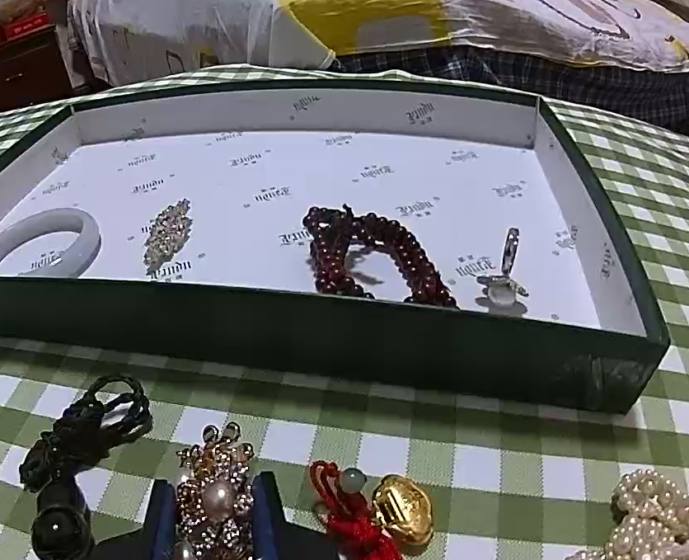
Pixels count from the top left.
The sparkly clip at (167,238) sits 22 centimetres from the camera.
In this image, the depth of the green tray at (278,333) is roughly 15 centimetres.
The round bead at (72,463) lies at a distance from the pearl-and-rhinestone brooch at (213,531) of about 6 centimetres.
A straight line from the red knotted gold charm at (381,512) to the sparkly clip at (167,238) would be 16 centimetres long.
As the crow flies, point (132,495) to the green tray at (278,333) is 7 centimetres.
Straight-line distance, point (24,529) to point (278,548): 9 centimetres.
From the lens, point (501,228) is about 23 centimetres away.
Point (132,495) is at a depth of 13 centimetres.
